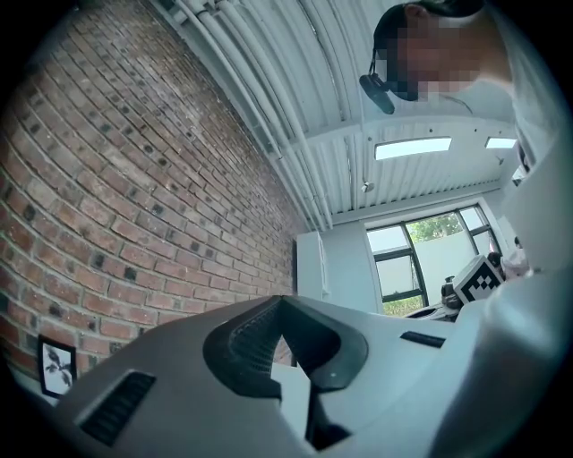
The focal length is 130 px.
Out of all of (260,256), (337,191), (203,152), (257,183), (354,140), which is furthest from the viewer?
(337,191)

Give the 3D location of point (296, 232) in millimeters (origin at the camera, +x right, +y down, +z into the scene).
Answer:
(163, 33, 1902)

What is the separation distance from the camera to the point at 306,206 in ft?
6.874

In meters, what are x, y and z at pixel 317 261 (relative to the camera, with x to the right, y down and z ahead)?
(0.337, 0.336, 1.377)

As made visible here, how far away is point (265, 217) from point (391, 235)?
3052mm

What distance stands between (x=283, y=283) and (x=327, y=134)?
1.625 metres

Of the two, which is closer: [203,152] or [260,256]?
[203,152]

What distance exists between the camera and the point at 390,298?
2224 mm

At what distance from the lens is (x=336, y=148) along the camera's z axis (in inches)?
63.53

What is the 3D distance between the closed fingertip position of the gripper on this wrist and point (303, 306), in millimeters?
19

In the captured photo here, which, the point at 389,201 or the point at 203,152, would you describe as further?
the point at 389,201

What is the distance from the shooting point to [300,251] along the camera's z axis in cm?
150.7

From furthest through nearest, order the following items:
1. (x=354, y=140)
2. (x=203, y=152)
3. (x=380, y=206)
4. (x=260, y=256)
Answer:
(x=380, y=206), (x=354, y=140), (x=260, y=256), (x=203, y=152)

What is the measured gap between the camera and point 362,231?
2.596 metres

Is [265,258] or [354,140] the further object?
[354,140]

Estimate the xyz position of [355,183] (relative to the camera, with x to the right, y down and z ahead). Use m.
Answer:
(1.224, -0.800, 2.120)

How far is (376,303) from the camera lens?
189.8 cm

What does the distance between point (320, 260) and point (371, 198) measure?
1948mm

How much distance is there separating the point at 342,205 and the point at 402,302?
8.082 ft

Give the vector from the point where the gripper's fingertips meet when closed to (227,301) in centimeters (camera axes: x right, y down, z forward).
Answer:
(-28.8, 30.0, 47.5)

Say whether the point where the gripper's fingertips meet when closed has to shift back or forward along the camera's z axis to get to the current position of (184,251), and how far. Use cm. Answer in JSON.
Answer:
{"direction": "forward", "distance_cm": 33.6}

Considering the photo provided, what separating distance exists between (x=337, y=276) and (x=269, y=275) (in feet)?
6.020

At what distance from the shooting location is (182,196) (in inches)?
18.37

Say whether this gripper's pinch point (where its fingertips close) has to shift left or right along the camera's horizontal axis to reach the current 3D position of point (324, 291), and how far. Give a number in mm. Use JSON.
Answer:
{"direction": "right", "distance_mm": 415}

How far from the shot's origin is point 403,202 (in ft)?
7.810

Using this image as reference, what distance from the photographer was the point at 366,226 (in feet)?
9.214

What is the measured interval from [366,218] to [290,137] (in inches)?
90.00
